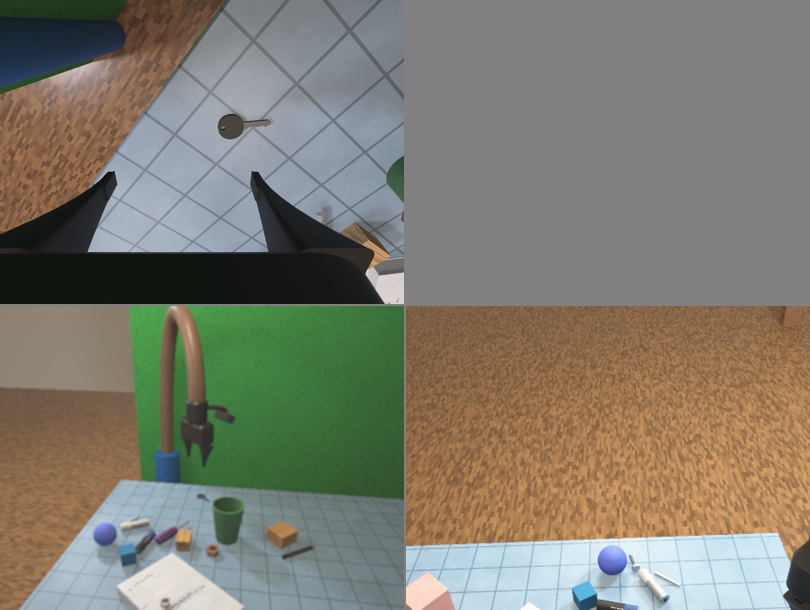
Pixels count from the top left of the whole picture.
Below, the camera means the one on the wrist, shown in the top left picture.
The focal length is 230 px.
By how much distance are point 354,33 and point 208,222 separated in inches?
8.89

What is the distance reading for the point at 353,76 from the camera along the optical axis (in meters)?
0.194

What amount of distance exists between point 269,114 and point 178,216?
15.1cm

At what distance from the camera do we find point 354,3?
17.0 centimetres

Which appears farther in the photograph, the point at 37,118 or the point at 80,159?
the point at 80,159

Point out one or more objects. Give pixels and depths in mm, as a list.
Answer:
- key [237,125]: 212 mm
- block [368,241]: 251 mm

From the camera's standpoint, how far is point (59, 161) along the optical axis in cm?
94.2

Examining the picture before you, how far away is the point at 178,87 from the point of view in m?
0.199

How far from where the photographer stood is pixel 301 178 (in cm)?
24.4

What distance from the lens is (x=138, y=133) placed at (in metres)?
0.220

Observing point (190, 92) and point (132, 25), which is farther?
point (132, 25)

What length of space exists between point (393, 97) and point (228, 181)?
164 mm

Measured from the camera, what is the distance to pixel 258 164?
0.236 m

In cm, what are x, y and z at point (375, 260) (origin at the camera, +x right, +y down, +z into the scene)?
(19.7, 12.3, 26.6)

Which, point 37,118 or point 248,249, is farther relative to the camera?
point 37,118

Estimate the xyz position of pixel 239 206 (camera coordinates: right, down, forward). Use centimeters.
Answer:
(4.3, 6.2, 26.3)

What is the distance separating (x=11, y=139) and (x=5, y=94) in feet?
0.577

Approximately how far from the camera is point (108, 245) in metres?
0.294
